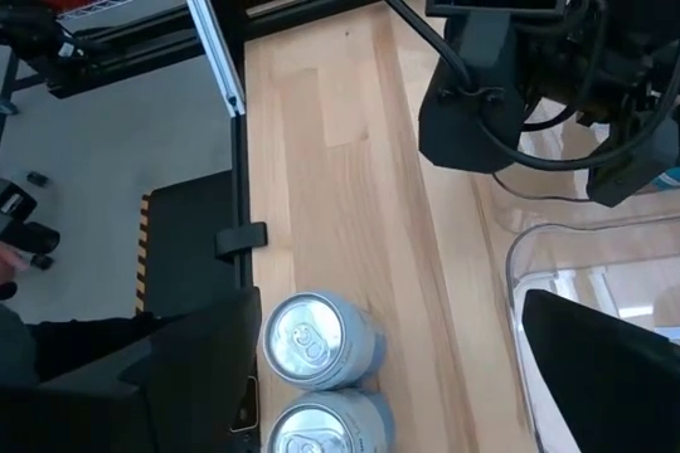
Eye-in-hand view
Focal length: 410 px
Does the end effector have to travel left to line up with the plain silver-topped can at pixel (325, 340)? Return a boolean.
True
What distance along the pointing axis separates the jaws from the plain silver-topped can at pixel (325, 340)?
Roughly 4.6in.
